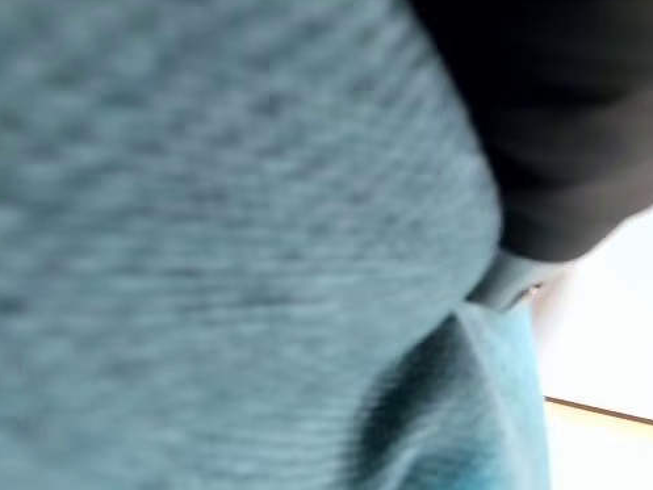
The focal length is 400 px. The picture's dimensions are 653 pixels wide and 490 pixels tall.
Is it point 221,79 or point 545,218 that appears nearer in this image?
point 221,79

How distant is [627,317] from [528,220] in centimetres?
87.8

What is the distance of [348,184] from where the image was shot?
54mm

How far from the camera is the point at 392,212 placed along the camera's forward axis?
2.35 inches

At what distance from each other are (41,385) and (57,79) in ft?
0.107

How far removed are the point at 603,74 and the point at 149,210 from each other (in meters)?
0.060

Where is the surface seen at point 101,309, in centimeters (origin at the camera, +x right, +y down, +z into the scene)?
(-2.5, 0.7, 4.8)

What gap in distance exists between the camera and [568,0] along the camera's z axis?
0.046 meters

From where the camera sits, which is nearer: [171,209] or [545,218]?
[171,209]

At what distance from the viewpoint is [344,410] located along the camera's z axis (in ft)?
0.201

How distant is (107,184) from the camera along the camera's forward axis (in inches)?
1.73

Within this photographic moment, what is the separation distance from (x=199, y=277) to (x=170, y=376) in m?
0.013

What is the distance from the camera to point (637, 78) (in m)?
0.051

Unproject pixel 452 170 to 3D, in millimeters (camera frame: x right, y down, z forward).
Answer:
(20, -12, 62)

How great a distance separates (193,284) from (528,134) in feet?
0.173

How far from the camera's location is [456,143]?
0.194ft

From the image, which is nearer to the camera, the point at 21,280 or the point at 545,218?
the point at 21,280

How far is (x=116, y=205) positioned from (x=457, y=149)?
46 millimetres

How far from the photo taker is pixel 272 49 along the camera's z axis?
0.048 meters

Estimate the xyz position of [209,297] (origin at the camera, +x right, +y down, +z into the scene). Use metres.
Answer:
(-0.015, 0.007, 0.052)

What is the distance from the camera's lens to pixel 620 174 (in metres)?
0.062
